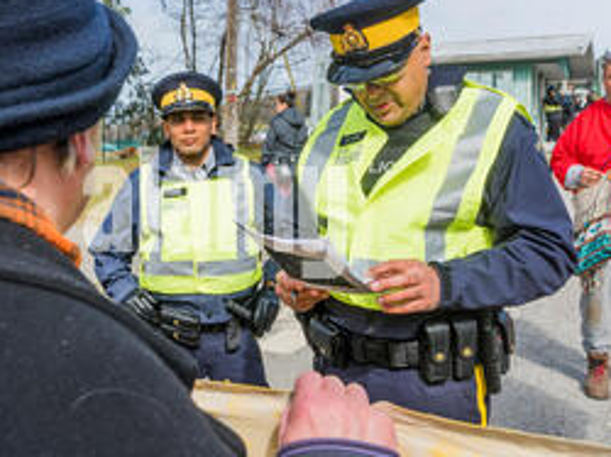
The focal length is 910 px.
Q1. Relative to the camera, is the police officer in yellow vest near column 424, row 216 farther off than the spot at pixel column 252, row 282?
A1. no

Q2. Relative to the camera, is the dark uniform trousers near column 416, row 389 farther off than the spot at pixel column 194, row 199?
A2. no

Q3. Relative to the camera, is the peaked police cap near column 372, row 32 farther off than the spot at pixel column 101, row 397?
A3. yes

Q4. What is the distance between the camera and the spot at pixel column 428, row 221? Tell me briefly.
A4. Its depth is about 186 centimeters.

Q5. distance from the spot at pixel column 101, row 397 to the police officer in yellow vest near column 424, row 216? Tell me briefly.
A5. Around 116 centimeters.

